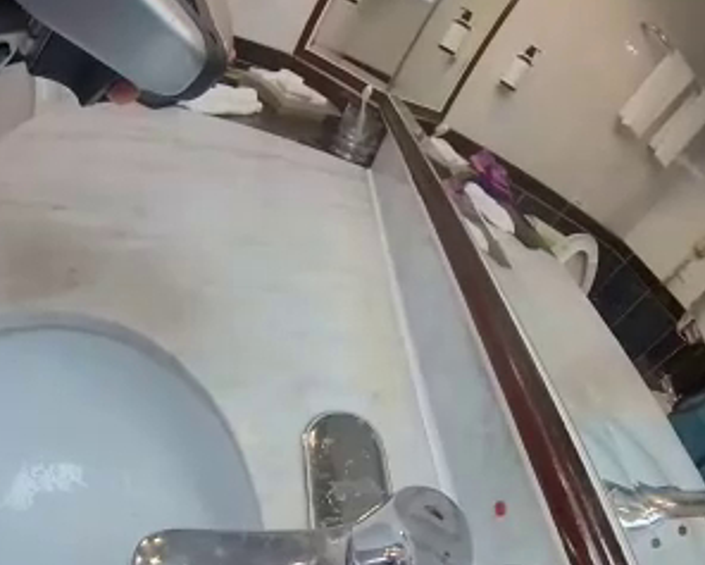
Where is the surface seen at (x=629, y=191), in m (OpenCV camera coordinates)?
(1.223, -0.497, 1.376)

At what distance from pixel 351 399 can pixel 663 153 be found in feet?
5.574

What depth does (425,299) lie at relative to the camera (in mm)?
395

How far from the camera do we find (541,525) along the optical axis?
0.537 feet

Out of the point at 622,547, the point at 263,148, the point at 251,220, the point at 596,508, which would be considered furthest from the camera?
the point at 263,148

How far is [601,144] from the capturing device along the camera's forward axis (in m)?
1.268

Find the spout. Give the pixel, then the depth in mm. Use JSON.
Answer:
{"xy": [222, 563], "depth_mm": 112}

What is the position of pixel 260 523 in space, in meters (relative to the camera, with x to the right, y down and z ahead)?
(-0.069, 0.151, 0.208)

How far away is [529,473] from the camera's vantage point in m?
0.185

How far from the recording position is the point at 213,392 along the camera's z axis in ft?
0.894

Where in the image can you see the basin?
[8, 458]

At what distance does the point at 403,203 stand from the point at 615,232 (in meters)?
1.569

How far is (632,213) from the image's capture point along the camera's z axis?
1.449m

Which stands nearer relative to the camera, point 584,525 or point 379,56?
point 584,525

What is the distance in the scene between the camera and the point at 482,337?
0.890 feet

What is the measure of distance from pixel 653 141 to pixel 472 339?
5.157 ft

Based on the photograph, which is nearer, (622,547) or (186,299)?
(622,547)

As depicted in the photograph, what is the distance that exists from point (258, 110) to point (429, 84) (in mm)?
685

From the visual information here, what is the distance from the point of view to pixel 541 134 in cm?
129.0
